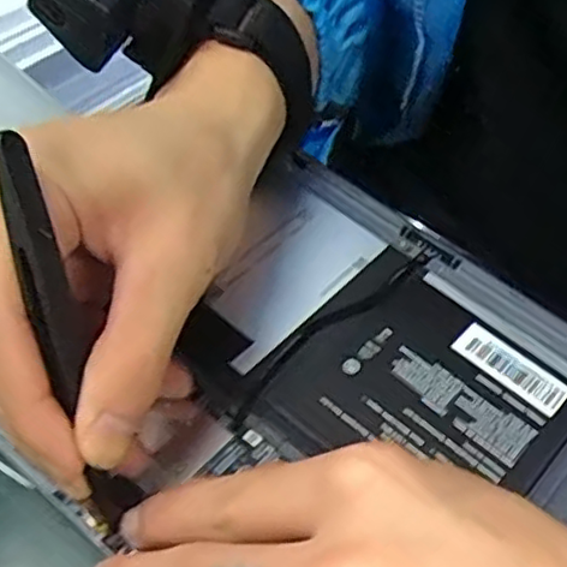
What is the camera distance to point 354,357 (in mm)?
262

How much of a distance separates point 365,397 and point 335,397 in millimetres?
10

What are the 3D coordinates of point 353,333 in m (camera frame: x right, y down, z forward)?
(0.026, 0.018, 0.269)

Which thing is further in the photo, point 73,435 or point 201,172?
point 201,172

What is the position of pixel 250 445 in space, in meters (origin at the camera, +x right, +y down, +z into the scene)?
(-0.011, 0.054, 0.243)

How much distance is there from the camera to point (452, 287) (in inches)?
11.19

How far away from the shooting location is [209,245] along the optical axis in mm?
223

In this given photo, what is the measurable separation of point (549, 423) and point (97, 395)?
14.9cm

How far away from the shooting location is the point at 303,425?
24.7 cm

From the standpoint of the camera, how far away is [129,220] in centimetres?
21.8

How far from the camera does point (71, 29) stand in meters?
0.269

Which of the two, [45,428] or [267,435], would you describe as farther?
[267,435]

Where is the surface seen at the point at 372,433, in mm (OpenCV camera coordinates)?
(30, 50, 245)

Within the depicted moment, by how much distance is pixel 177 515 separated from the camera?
0.671 feet

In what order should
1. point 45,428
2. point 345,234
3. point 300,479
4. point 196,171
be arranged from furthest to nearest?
1. point 345,234
2. point 196,171
3. point 45,428
4. point 300,479

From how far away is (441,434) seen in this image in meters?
0.244

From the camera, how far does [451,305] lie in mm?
278

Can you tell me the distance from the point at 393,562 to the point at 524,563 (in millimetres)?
35

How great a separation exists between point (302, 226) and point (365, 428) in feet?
0.305

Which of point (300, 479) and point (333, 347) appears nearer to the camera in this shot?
point (300, 479)

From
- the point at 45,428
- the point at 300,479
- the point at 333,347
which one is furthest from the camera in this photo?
the point at 333,347

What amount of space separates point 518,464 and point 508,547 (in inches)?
3.04

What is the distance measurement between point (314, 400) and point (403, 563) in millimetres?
104
